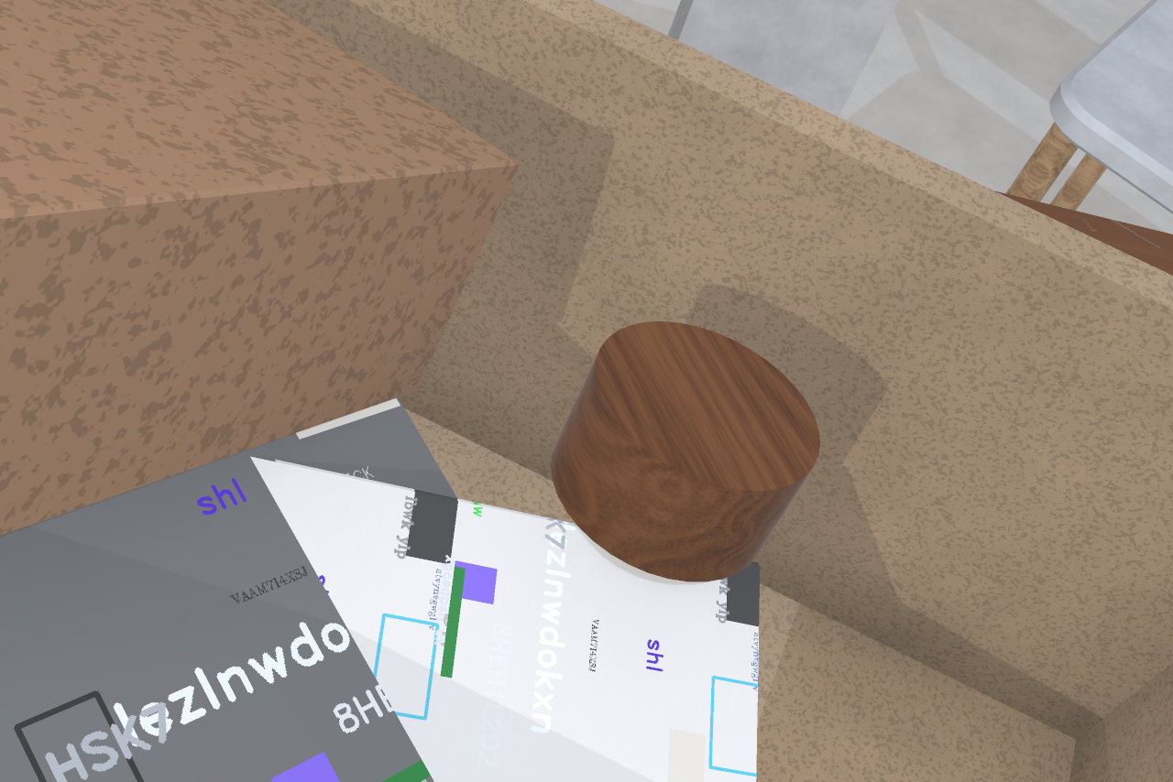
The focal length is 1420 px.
Operator: Depth check: is the cylinder @ (x=683, y=450) in front of the surface at (x=771, y=723) from the camera's point of view?
Robot: Yes
Operator: How far back from the lens is the surface at (x=1145, y=511)?
Robot: ~37.6 centimeters
Operator: distance from camera to the surface at (x=301, y=439)?
Robot: ~30.2 centimeters
Operator: checking depth order, the surface at (x=604, y=590) or the surface at (x=531, y=309) nearer the camera?
Robot: The surface at (x=604, y=590)
Operator: Q: distance between the surface at (x=1145, y=511) and the cylinder @ (x=683, y=450)?
Robot: ~15.2 centimeters
